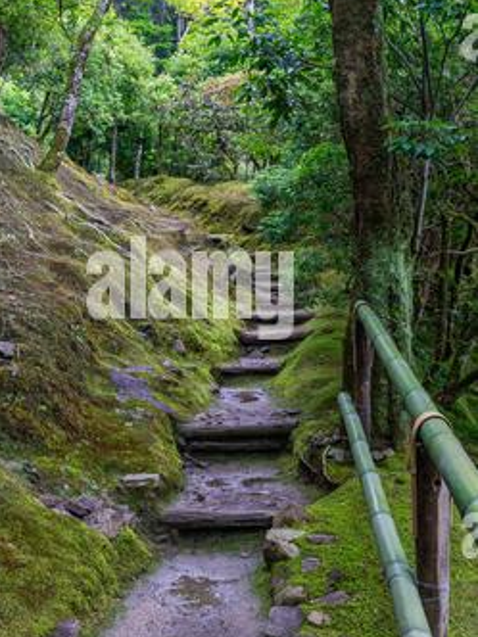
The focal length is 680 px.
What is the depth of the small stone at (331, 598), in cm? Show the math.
Opposite edges: (316, 602), (348, 595)
Actual span ≈ 17.2 cm
Span in pixels = √((348 − 316)² + (602 − 595)²) = 33 px
Depth = focal length × actual span ÷ span in pixels = 680 × 17.2 ÷ 33 = 354.4 cm
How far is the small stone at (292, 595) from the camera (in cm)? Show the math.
Opposite edges: (275, 596), (306, 597)
Actual span ≈ 16.7 cm
Span in pixels = √((306 − 275)² + (597 − 596)²) = 31 px
Depth = focal length × actual span ÷ span in pixels = 680 × 16.7 ÷ 31 = 366.3 cm
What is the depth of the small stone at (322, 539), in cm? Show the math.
Opposite edges: (306, 538), (335, 539)
Actual span ≈ 18.1 cm
Span in pixels = √((335 − 306)² + (539 − 538)²) = 29 px
Depth = focal length × actual span ÷ span in pixels = 680 × 18.1 ÷ 29 = 424.4 cm
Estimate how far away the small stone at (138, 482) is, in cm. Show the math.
Opposite edges: (119, 481), (162, 481)
Actual span ≈ 32.8 cm
Span in pixels = 162 − 119 = 43 px
Depth = focal length × actual span ÷ span in pixels = 680 × 32.8 ÷ 43 = 518.7 cm
